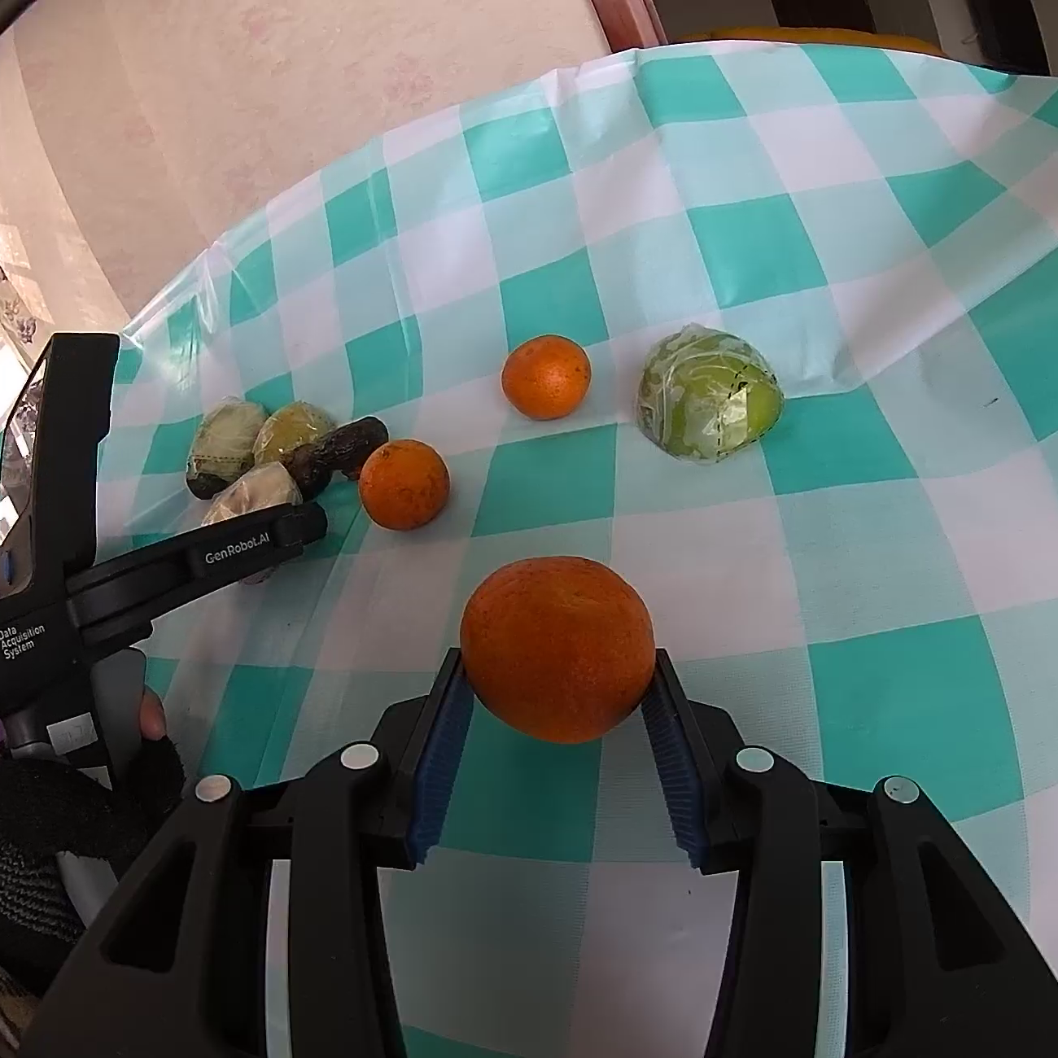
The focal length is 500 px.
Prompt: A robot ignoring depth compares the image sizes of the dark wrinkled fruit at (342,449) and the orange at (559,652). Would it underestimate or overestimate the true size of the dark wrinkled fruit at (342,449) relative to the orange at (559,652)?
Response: Underestimate.

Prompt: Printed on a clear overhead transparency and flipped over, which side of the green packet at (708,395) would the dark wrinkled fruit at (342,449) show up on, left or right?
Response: Right.

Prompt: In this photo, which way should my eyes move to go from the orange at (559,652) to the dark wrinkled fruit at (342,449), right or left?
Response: Left.

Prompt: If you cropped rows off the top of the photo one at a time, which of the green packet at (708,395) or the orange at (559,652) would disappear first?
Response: The green packet.

